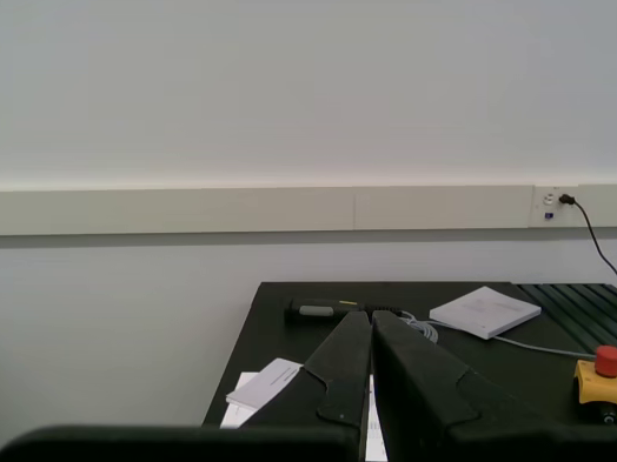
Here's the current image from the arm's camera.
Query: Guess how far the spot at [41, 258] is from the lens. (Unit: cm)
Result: 119.4 centimeters
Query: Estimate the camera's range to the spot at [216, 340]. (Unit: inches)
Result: 49.2 inches
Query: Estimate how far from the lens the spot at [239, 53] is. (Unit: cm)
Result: 106.0 centimeters
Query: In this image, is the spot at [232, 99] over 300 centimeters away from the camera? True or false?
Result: false
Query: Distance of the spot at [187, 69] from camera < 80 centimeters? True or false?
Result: false
